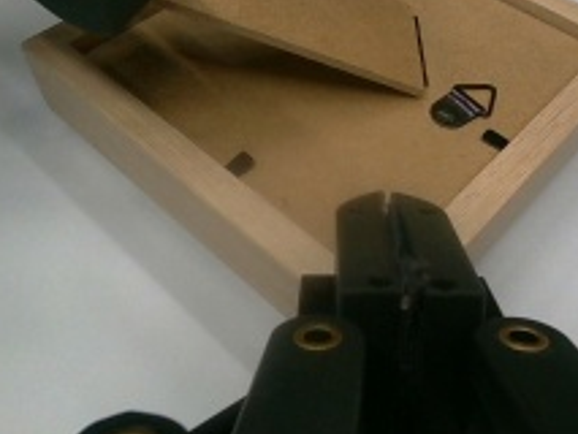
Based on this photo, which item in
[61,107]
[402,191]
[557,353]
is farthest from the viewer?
[61,107]

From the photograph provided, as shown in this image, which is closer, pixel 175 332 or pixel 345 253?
pixel 345 253

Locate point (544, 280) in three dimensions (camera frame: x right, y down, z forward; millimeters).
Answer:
(65, 16, 146)

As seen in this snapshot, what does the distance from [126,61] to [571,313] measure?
0.13 meters

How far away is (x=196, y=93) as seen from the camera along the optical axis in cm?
15.0

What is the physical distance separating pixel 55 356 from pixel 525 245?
0.392 feet

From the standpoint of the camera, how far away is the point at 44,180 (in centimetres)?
17.0

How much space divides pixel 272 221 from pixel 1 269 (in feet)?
0.25

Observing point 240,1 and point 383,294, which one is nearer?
point 383,294

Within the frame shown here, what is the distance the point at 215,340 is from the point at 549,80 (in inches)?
4.22

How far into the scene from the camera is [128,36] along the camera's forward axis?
16.3 centimetres

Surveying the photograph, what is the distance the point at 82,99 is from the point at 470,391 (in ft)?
0.38

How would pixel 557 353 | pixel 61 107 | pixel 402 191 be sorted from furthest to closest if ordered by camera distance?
1. pixel 61 107
2. pixel 402 191
3. pixel 557 353

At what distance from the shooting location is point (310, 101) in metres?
0.15

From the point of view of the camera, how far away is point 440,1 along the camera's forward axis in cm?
17.0

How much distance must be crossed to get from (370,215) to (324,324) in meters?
0.03

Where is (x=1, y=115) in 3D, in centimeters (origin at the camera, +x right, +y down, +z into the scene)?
(-8.7, -3.1, 18.5)

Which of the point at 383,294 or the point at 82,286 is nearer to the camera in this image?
the point at 383,294

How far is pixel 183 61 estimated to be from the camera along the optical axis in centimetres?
15.7

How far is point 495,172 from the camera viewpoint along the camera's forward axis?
0.421 feet

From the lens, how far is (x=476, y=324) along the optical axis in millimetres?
72

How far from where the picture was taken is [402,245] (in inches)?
3.25

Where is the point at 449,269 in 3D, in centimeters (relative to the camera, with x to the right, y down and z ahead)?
(2.1, 0.7, 7.6)
